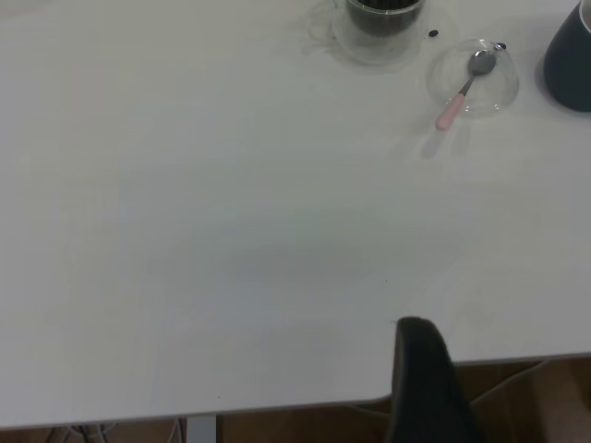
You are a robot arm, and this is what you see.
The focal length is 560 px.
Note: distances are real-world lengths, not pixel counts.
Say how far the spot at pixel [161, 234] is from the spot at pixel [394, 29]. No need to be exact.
0.30 m

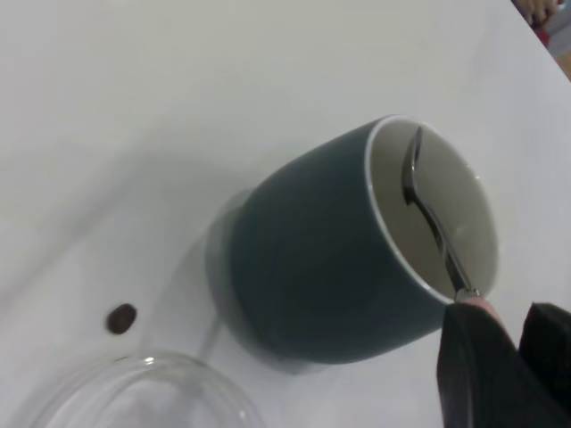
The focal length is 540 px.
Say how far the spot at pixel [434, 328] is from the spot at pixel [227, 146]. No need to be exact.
0.14 m

